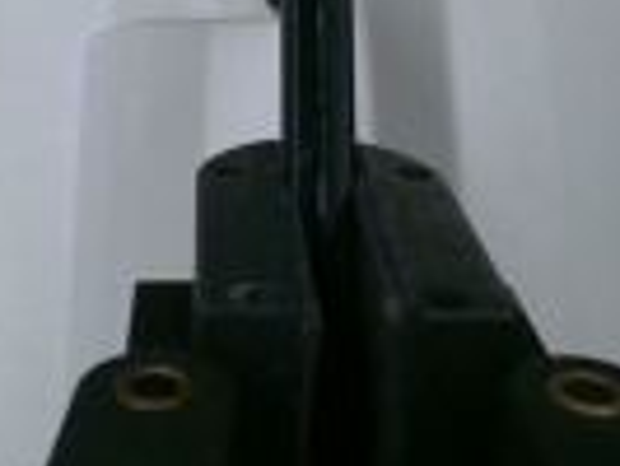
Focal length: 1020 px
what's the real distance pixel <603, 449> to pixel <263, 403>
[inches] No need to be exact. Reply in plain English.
The straight-line distance between pixel <603, 449> and pixel <263, 403> is 1 inch.
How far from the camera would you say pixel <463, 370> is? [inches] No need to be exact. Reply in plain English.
In this image, the depth of pixel <463, 370> is roughly 3 inches.
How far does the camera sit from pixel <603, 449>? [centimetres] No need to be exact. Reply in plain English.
The distance between the lens and pixel <603, 449> is 7 centimetres.
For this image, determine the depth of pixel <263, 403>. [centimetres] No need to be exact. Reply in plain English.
Pixel <263, 403> lies at roughly 8 centimetres from the camera.
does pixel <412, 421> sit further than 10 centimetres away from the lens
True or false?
false
